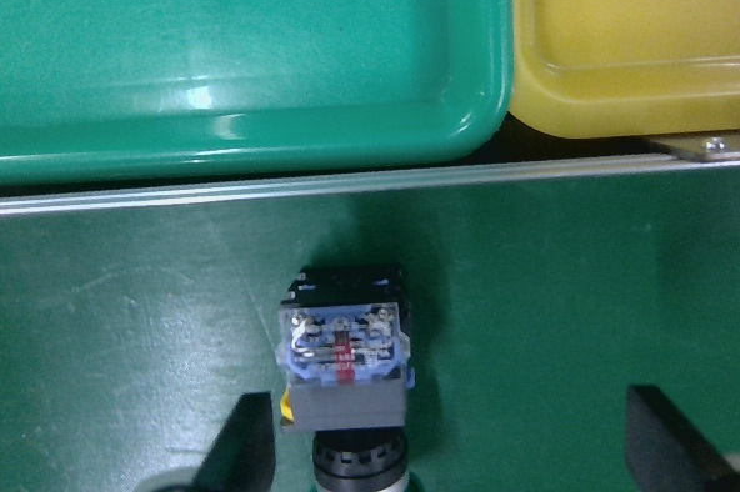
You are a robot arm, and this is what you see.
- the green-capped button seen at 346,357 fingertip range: 44 mm
